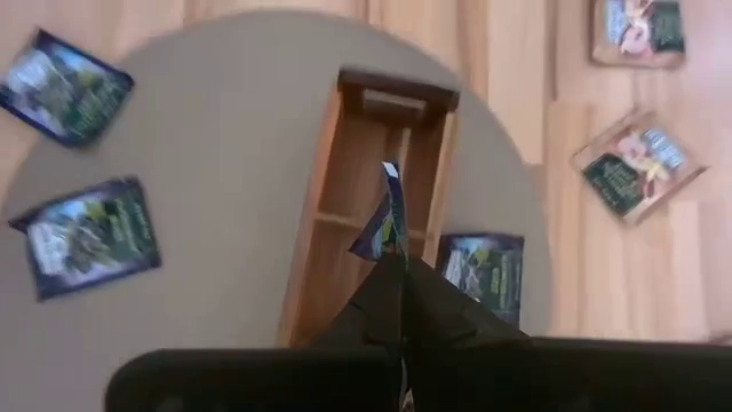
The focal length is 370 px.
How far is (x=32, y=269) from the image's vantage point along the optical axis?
235mm

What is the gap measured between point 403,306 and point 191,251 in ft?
0.690

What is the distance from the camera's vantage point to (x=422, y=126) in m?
0.234

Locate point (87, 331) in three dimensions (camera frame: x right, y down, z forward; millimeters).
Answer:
(-180, 80, 240)

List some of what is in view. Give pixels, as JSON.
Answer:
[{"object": "dark blue square tea packet", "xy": [391, 218]}, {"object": "long brown wooden tray", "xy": [343, 218]}]

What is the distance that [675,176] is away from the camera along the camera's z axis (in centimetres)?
27.0

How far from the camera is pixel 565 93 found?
0.281m

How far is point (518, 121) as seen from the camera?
276 millimetres

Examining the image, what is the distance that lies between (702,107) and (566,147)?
11.7cm

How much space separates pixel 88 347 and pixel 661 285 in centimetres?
39.5

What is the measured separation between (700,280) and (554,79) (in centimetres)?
18.0

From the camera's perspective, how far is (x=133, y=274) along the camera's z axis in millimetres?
245

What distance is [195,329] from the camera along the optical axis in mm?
244

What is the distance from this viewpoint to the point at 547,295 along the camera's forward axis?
25.8 cm

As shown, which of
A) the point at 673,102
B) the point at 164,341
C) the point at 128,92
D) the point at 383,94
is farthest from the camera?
the point at 673,102

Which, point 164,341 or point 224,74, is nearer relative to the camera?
point 164,341

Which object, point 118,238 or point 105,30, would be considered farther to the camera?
point 105,30

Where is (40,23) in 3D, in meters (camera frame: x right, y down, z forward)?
(-0.235, -0.135, 0.269)
